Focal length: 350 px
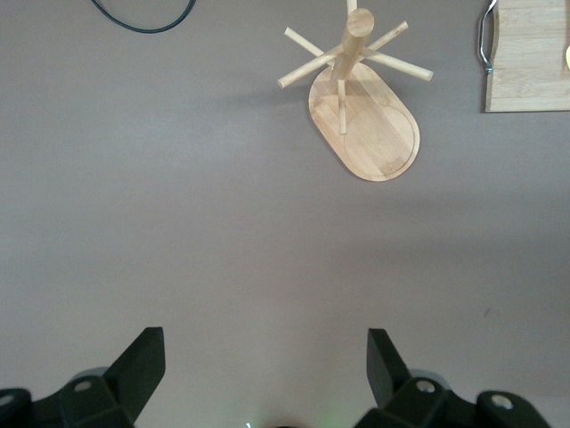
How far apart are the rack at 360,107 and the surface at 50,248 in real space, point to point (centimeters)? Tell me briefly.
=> Looks like 63.9 centimetres.
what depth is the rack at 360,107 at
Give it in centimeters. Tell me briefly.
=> Depth: 58.2 centimetres.
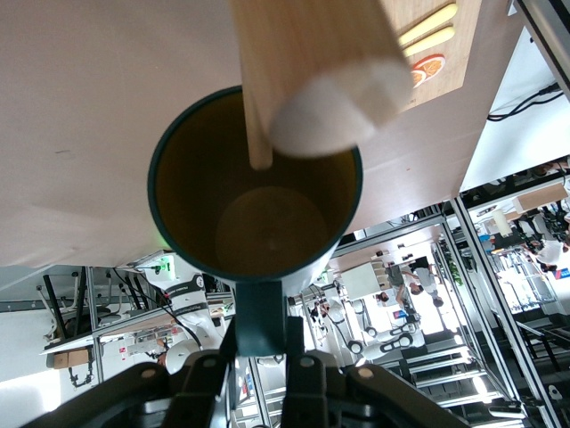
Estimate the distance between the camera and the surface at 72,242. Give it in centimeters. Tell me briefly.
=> Somewhere near 84.3 centimetres.
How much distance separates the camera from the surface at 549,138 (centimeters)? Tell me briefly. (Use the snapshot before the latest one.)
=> Depth: 58.3 centimetres.
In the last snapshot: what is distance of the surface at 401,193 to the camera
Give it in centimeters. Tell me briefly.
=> It's 125.3 centimetres away.
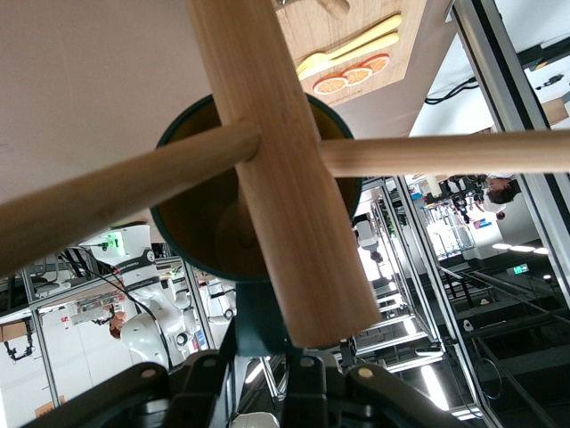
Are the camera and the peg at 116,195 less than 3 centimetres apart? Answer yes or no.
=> no
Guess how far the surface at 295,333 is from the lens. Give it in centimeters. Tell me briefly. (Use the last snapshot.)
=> Maybe 8.4 centimetres.
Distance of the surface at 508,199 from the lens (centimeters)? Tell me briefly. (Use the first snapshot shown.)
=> Roughly 60.3 centimetres.
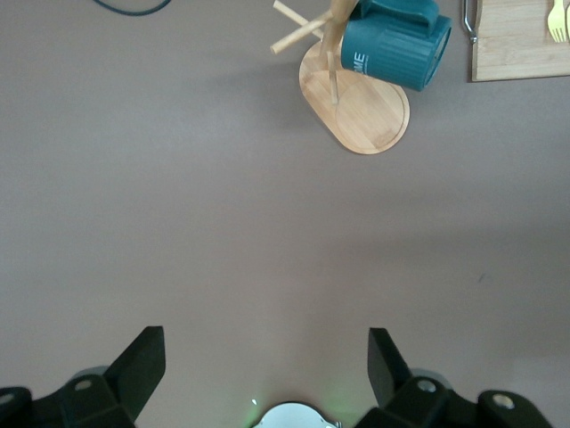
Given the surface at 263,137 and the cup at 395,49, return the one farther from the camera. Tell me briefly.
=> The surface at 263,137, I'd say.
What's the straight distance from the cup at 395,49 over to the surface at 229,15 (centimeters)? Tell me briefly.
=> They're about 35.6 centimetres apart.
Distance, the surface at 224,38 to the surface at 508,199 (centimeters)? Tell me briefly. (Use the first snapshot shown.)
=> ~56.6 centimetres
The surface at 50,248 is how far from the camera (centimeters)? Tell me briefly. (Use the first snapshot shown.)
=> 66.6 centimetres or so.
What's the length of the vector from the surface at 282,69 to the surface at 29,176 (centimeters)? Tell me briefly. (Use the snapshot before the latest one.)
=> About 65.9 centimetres apart.
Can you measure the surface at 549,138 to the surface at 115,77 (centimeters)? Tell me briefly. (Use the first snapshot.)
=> It's about 76.1 centimetres.
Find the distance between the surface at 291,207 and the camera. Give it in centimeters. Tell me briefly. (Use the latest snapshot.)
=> 64.4 centimetres, roughly.
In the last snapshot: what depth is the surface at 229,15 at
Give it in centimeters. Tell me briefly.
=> I'd say 58.8 centimetres.
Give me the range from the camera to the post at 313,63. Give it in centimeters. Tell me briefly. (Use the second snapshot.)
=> It's roughly 8.8 centimetres from the lens.
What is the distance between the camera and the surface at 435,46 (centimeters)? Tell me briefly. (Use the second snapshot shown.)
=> Roughly 48.5 centimetres from the viewpoint.
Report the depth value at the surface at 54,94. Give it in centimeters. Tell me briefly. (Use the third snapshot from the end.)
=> 40.4 centimetres.
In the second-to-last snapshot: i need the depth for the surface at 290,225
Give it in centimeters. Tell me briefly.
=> Around 8.3 centimetres.
